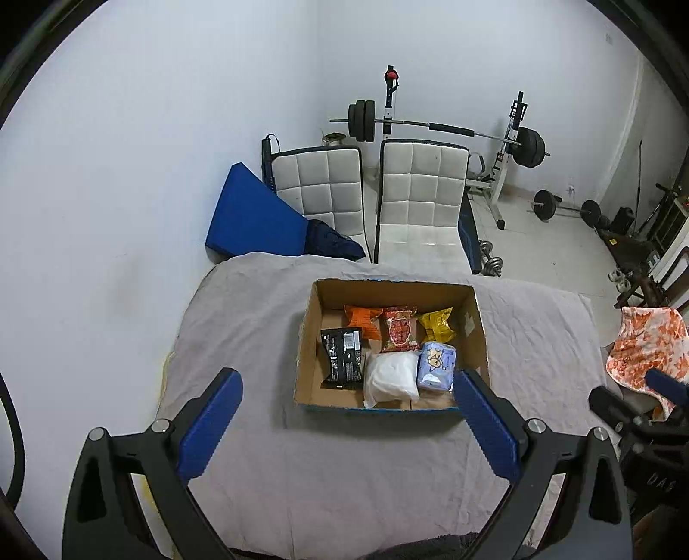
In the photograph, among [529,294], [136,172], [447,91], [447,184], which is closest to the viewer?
[136,172]

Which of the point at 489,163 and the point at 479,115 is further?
the point at 489,163

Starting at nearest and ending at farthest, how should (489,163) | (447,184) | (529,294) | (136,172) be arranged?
(136,172)
(529,294)
(447,184)
(489,163)

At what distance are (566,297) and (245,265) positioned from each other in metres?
0.932

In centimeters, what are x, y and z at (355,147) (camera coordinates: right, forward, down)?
(3.8, 93.1, -56.6)

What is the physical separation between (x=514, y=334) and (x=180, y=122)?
0.964m

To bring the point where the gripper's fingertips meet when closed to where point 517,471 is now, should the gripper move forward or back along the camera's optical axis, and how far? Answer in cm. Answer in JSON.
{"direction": "back", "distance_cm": 7.8}

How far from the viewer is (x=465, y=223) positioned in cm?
162.0

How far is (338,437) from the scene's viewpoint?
44.3cm

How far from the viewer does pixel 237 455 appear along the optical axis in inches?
16.35

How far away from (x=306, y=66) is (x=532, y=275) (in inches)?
80.43

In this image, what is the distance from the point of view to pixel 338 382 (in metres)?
0.494

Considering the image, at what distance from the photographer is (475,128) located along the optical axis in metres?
1.692

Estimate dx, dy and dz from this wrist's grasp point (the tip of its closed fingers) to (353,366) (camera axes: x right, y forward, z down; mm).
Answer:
(16, 366, 108)

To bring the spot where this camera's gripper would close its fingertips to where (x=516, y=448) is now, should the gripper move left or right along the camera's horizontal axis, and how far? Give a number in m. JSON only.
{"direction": "right", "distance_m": 0.053}

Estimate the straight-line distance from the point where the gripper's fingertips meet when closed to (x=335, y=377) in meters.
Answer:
0.379

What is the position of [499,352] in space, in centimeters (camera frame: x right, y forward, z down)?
(35.2, 52.3, 13.7)

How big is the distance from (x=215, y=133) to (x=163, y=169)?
0.236m

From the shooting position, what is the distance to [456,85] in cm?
142.9

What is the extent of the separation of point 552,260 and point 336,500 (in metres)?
2.199

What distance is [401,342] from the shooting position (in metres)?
0.525

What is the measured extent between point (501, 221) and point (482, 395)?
7.218ft

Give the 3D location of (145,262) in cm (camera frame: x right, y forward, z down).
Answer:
(-42.7, 44.6, -6.5)

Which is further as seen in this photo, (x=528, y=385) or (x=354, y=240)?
(x=354, y=240)

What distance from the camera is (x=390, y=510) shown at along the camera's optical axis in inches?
13.90

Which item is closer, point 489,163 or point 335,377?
point 335,377

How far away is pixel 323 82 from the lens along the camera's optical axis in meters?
1.535
